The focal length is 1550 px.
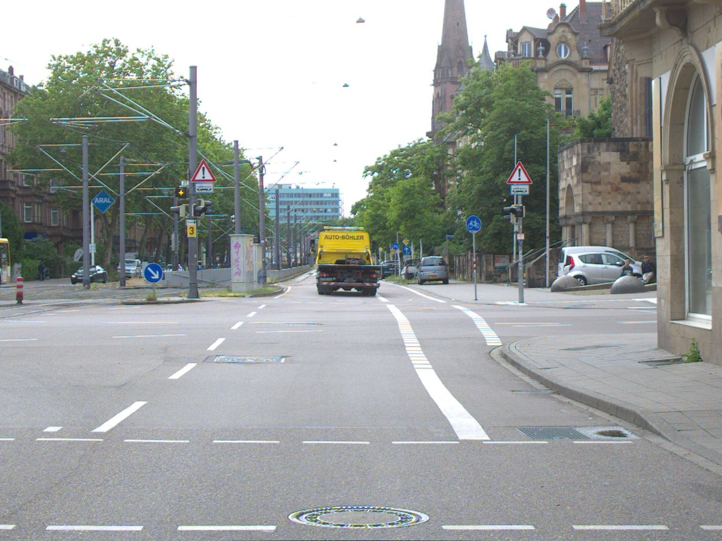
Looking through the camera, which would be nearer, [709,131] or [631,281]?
[709,131]

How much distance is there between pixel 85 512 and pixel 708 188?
14.0m

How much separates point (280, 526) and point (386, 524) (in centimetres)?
61

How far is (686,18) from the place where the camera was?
778 inches

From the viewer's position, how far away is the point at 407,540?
26.1 feet

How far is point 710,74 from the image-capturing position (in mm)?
20285

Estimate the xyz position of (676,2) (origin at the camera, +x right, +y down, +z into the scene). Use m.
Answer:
(3.99, -3.36, 19.56)

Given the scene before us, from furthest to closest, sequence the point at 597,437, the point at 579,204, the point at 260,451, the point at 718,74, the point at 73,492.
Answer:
the point at 579,204
the point at 718,74
the point at 597,437
the point at 260,451
the point at 73,492

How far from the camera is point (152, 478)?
10.3 metres

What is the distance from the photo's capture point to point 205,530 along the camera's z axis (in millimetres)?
8244

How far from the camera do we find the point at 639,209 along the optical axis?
71.9 meters

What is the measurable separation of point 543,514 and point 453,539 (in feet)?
3.30

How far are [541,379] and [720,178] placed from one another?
12.4 ft

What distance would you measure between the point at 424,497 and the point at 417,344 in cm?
1688

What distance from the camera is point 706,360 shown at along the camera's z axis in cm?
1938

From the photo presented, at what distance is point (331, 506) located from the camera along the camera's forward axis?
29.9 ft

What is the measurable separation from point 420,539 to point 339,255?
192ft

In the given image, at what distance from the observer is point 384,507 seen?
914 centimetres

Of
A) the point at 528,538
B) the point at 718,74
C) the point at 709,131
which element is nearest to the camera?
the point at 528,538

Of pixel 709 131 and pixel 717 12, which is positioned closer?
pixel 717 12

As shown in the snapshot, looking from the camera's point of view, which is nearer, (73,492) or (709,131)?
(73,492)

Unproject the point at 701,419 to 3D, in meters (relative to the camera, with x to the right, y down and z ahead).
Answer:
(2.94, 1.28, 13.37)

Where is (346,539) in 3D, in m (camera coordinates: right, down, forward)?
(-0.08, 1.38, 7.96)
